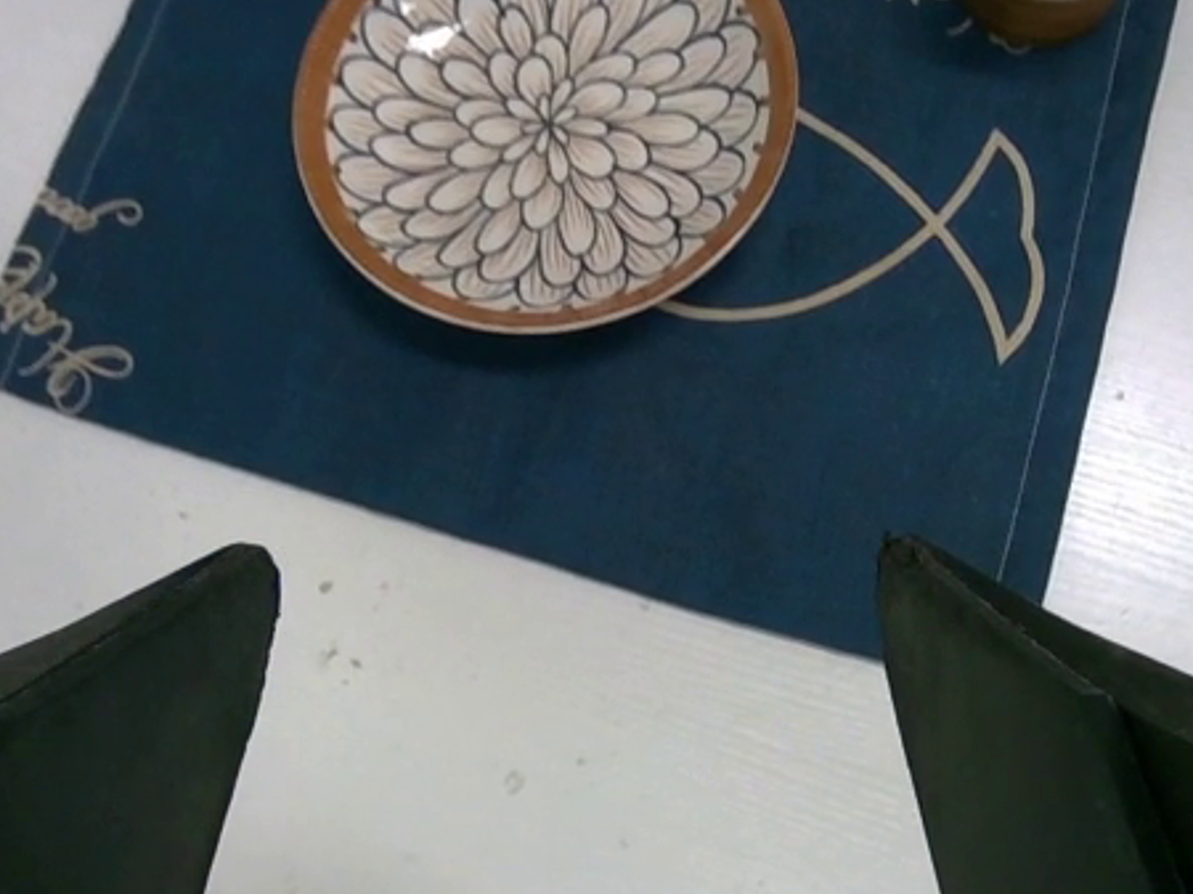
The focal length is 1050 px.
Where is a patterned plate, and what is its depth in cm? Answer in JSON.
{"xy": [542, 112], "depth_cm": 44.9}
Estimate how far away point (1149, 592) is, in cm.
38.9
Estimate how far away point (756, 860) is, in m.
0.382
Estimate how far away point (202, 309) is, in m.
0.453
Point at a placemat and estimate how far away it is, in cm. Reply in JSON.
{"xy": [878, 367], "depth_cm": 41.6}
